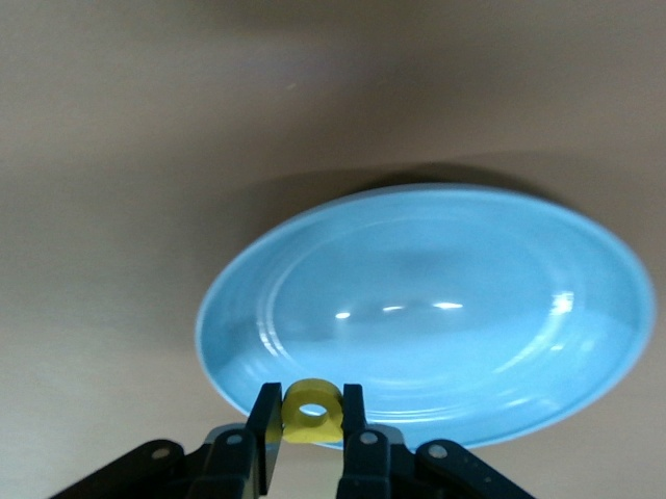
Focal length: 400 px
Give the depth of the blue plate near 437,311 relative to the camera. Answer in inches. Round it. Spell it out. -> eight inches
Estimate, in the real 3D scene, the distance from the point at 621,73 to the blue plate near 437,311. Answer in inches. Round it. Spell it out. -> five inches
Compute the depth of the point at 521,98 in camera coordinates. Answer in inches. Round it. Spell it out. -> five inches
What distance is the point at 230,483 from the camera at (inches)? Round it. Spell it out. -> four inches
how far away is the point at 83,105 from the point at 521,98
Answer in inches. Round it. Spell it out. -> six inches
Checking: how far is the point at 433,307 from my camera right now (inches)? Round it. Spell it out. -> seven inches
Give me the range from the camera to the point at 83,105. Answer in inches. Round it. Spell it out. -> five inches
